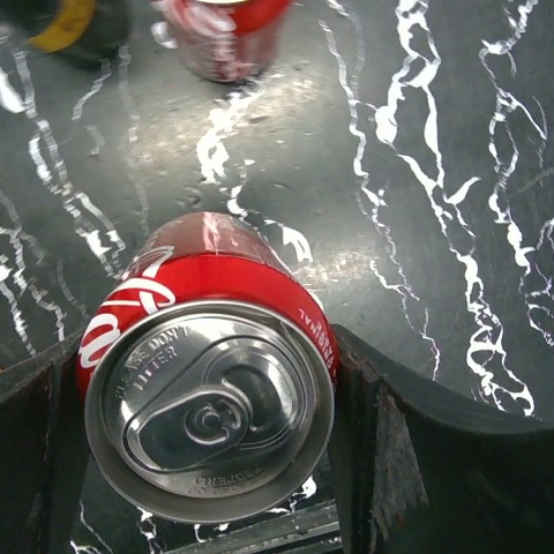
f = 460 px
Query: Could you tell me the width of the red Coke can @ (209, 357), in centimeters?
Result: about 6.0 centimeters
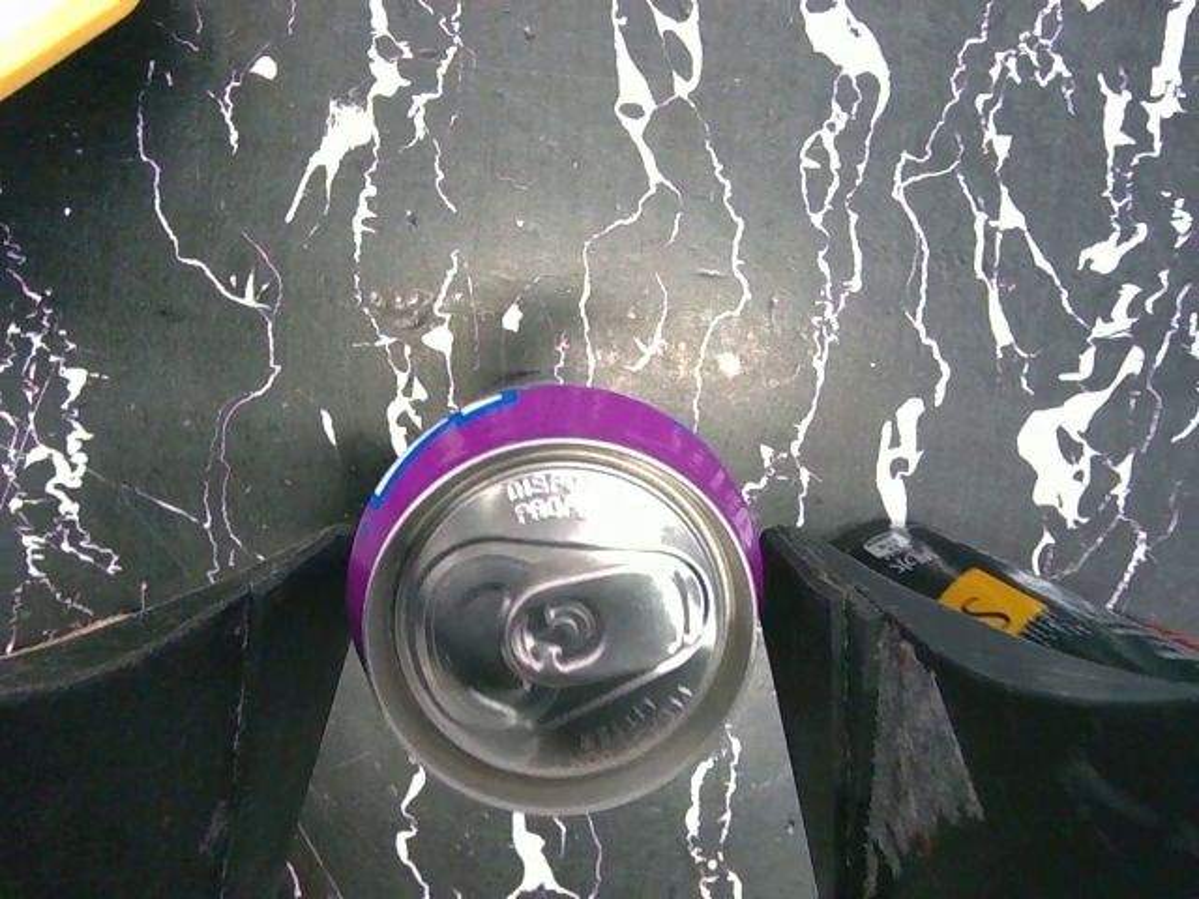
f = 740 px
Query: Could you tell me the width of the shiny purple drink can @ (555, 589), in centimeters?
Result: about 6.0 centimeters
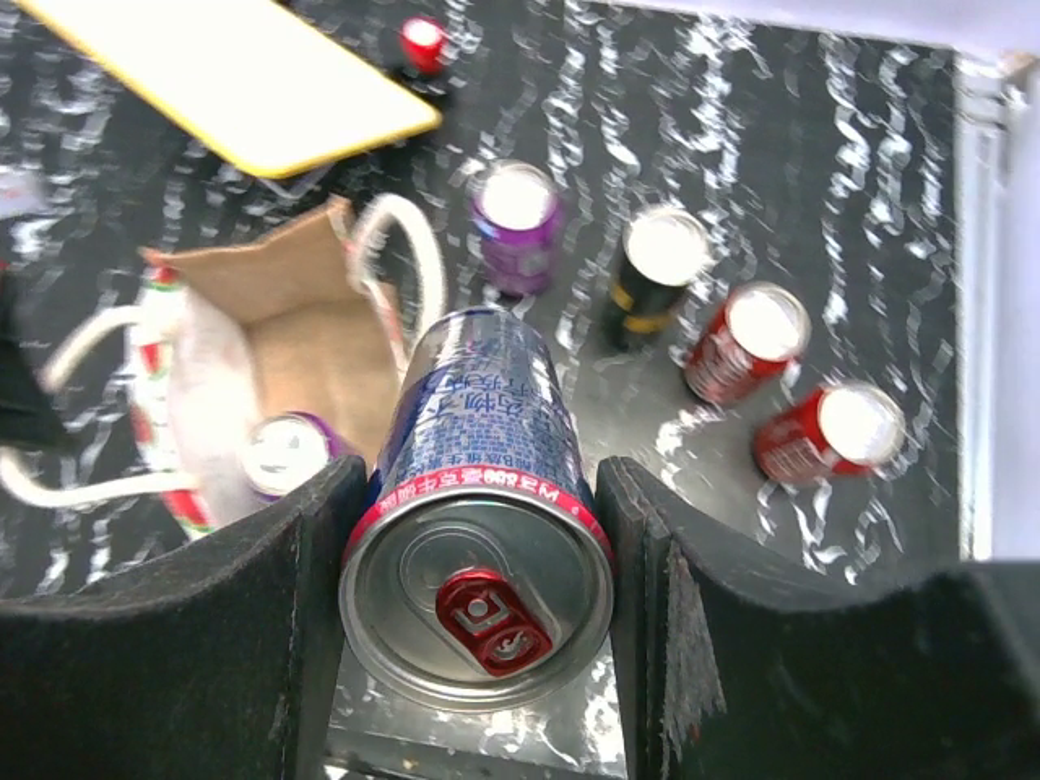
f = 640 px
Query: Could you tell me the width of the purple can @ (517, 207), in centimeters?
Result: about 6.2 centimeters
